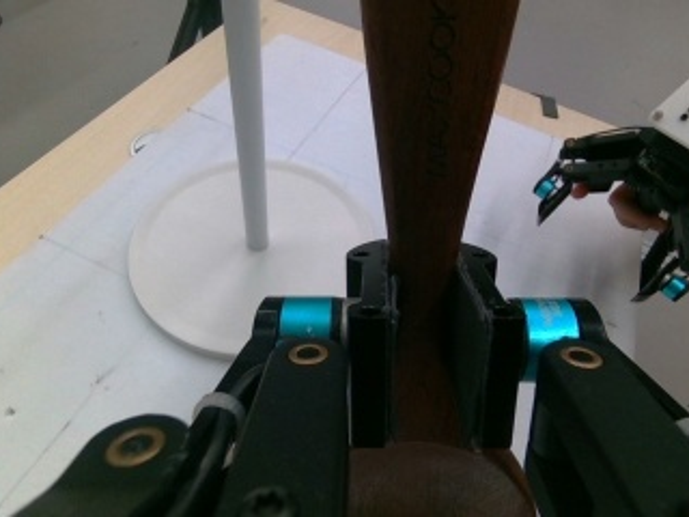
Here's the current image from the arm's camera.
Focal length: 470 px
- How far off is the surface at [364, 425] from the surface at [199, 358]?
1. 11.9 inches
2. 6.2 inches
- 1
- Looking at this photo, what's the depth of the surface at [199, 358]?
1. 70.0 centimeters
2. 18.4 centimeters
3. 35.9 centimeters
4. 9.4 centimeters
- 3
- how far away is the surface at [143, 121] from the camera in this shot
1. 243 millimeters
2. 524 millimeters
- 2
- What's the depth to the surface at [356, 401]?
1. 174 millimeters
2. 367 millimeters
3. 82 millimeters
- 3
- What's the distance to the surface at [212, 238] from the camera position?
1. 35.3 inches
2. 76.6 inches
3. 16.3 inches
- 3
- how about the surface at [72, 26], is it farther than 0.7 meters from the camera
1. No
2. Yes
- 2
